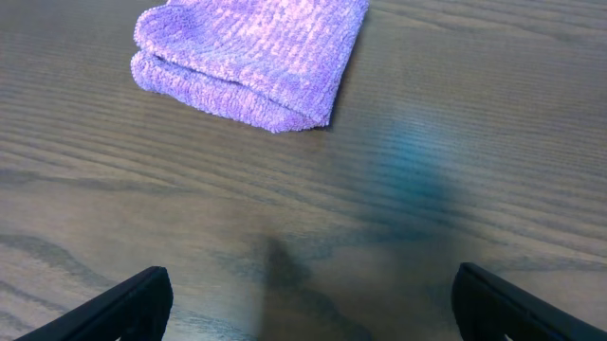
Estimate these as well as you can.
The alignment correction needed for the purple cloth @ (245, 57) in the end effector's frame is 42 mm left and 49 mm up.
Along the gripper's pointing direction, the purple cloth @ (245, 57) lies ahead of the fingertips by 157 mm.
